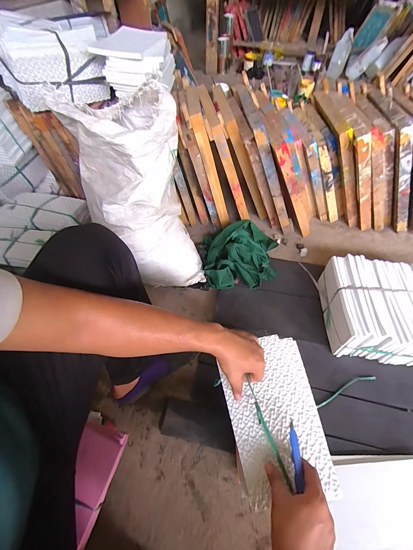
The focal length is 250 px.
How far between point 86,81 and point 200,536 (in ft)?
4.147

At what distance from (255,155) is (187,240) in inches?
14.56

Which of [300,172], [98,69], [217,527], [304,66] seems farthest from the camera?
[304,66]

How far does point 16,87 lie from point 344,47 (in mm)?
2462

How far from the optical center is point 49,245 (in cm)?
41.6

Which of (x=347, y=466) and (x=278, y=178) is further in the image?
(x=278, y=178)

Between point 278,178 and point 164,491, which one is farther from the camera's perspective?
point 278,178

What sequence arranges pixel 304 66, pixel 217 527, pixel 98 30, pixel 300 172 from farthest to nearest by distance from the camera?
pixel 304 66 → pixel 98 30 → pixel 300 172 → pixel 217 527

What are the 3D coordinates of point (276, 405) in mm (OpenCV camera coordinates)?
(142, 263, 497)

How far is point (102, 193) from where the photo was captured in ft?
2.132

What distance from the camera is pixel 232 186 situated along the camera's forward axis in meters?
0.937

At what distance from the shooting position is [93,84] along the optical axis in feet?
2.601

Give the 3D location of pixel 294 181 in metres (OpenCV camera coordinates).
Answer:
(0.303, -0.324, 0.851)

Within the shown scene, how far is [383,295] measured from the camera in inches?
28.62

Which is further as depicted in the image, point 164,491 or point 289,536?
point 164,491

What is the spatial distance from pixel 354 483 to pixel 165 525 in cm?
45.2

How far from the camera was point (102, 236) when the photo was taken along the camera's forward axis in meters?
0.456

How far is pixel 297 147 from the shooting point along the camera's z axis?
0.884 m

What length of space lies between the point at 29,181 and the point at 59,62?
489mm

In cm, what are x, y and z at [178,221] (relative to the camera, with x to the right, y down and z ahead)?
(-9.7, -18.2, 84.2)

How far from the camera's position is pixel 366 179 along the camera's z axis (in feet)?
2.978

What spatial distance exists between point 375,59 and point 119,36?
219.2cm

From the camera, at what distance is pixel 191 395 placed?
0.718 meters
